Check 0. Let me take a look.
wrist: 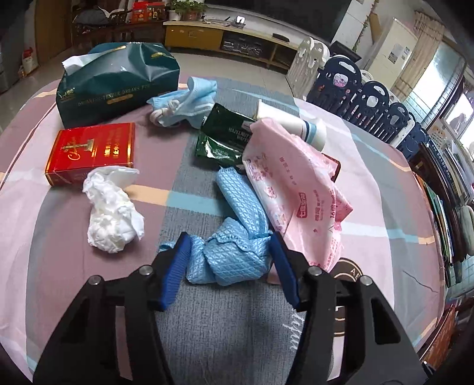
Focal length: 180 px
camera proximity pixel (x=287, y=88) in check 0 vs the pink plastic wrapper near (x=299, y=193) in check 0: the pink plastic wrapper near (x=299, y=193) in check 0
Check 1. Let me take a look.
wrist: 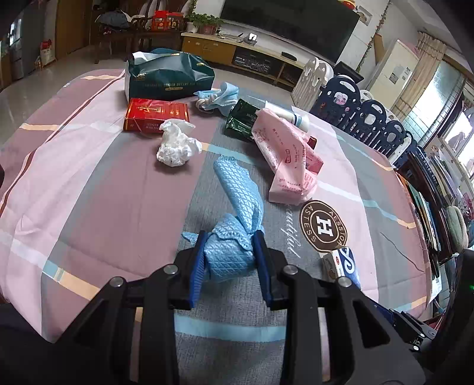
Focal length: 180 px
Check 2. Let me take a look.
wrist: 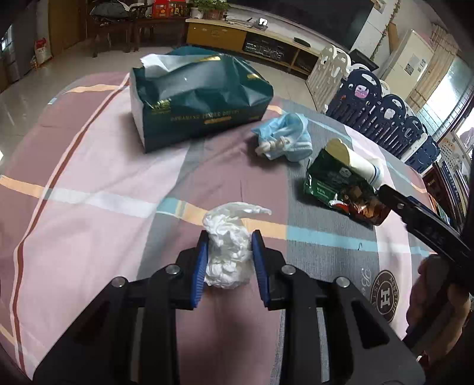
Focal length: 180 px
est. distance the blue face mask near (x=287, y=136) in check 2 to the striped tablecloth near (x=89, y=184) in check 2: 8.6 inches
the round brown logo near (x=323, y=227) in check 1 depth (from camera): 8.4 inches
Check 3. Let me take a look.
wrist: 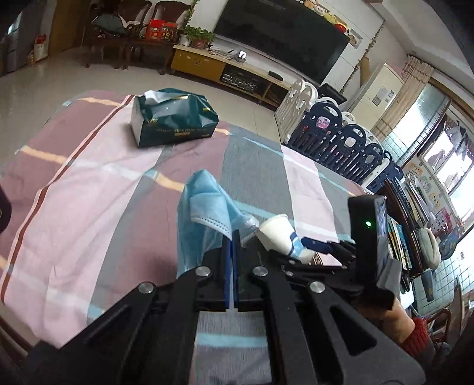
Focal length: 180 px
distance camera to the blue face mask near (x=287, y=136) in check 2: 7.4 inches
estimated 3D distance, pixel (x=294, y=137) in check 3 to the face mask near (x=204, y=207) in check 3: 63.5 inches
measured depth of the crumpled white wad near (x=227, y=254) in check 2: 4.6 inches
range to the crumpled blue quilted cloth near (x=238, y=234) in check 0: 4.5 inches
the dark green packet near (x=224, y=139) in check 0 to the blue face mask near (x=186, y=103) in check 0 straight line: 2.2 inches
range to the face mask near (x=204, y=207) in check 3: 4.9 inches
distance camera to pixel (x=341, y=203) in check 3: 17.8 inches
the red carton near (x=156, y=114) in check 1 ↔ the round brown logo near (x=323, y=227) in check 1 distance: 10.6 inches
